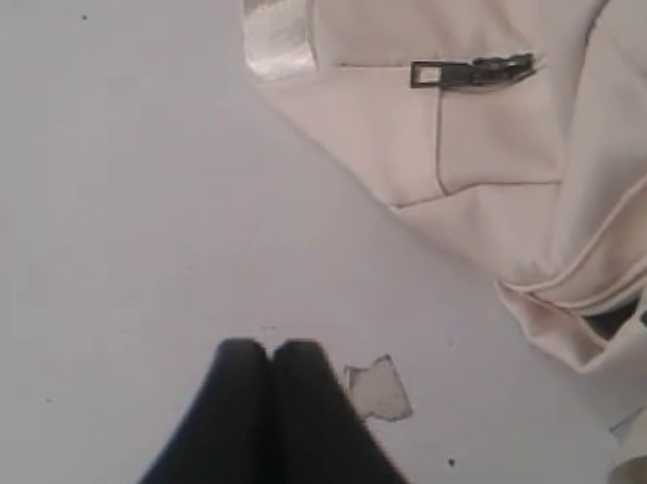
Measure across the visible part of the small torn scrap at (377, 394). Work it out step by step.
Actual size ≈ 1.4 cm
Edges: (370, 367), (384, 418)
Size in pixels = √((384 − 370)² + (418 − 367)²) = 53 px
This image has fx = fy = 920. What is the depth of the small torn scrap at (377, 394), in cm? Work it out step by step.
Depth = focal length × actual size ÷ size in pixels = 920 × 1.4 ÷ 53 = 24.3 cm
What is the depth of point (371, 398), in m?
0.26
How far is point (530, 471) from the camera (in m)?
0.25
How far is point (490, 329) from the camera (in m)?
0.27
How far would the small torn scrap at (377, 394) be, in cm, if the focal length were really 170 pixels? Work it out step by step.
Depth = focal length × actual size ÷ size in pixels = 170 × 1.4 ÷ 53 = 4.5 cm
